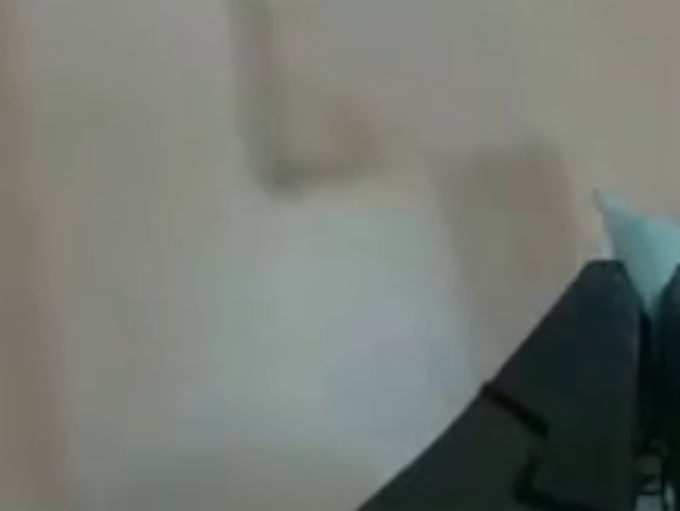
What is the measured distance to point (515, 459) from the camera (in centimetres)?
6.7

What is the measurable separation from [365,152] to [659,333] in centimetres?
6.5

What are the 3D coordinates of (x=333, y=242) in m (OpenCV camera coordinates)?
(0.000, -0.002, 0.147)

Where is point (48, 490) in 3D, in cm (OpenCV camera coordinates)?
(-3.7, 3.0, 15.0)

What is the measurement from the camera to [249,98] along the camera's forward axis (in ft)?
0.503

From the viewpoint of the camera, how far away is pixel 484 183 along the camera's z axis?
0.144 metres

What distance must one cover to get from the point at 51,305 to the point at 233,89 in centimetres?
3.9

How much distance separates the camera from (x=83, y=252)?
6.09 inches

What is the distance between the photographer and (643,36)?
14.2 cm

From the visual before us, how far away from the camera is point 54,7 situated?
0.162 meters

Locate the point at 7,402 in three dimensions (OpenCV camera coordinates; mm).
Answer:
(-43, 19, 153)

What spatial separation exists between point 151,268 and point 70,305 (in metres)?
0.012

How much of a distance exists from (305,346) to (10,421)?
40 millimetres

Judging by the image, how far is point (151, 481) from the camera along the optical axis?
147 millimetres

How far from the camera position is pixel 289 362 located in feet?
0.478

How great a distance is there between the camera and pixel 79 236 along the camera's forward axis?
15.5 centimetres

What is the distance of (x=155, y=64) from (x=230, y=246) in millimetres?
30
